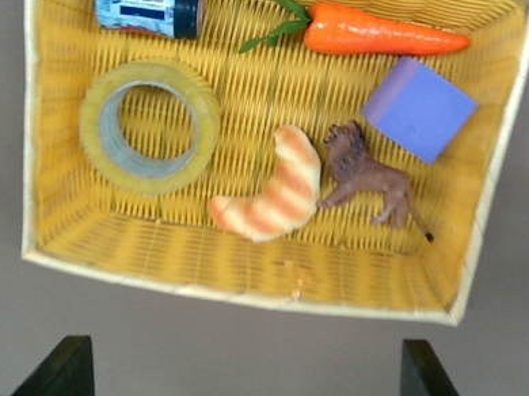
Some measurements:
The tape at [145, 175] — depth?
17.6 inches
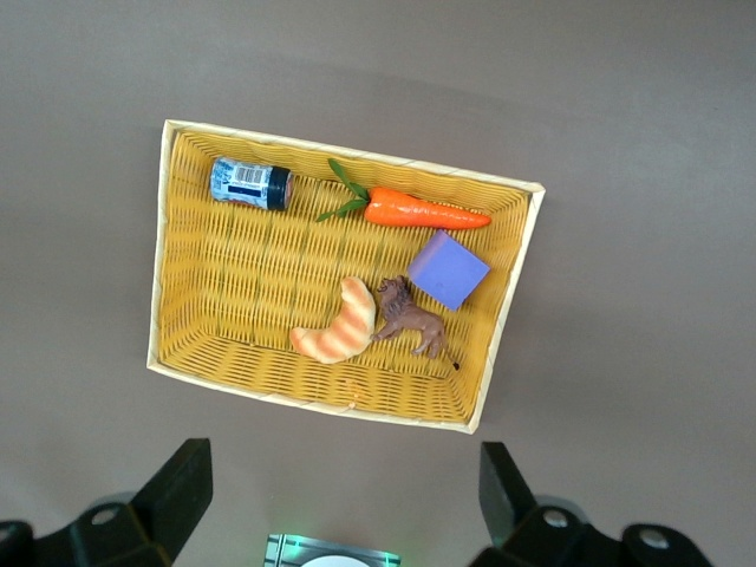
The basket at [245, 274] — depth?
21.8 inches
